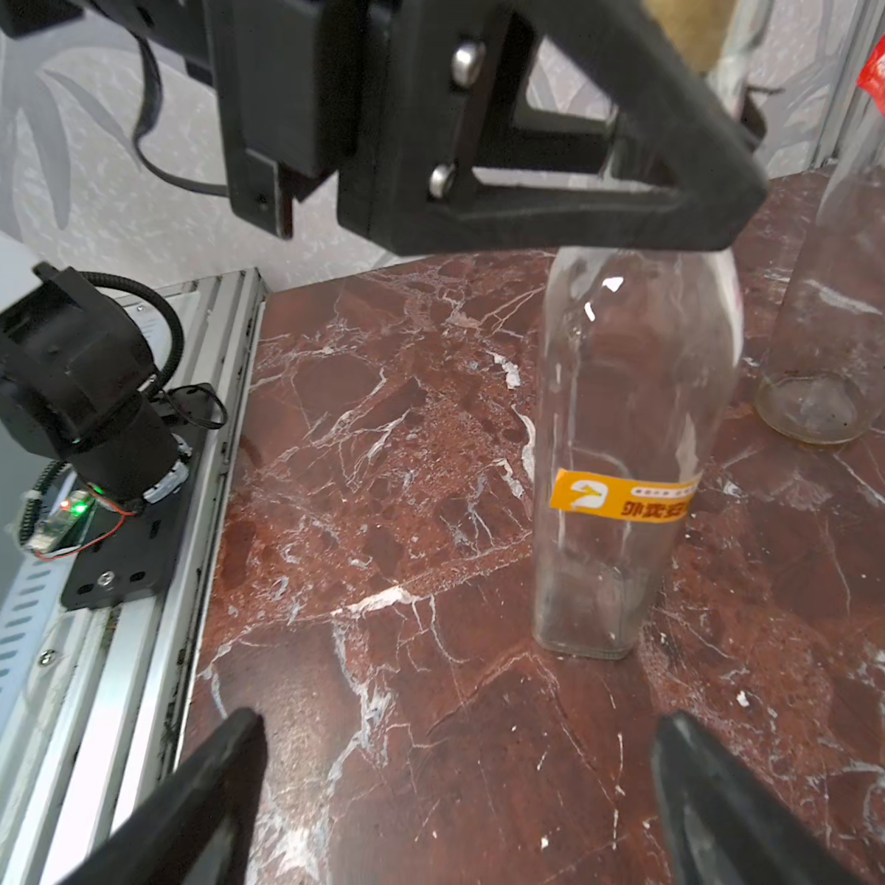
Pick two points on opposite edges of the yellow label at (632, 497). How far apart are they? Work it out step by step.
Real size ≈ 4.6 cm
Opposite edges: (551, 493), (690, 500)
Apparent size = √((690 - 551)² + (500 - 493)²) = 139 px
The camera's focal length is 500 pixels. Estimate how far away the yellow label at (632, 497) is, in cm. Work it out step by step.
Distance = focal length · real size / apparent size = 500 · 4.6 / 139 = 16.5 cm
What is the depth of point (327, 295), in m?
0.551
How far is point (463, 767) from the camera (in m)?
0.241
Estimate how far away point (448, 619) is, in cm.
29.0
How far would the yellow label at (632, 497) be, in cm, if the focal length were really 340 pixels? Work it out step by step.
Distance = focal length · real size / apparent size = 340 · 4.6 / 139 = 11.3 cm
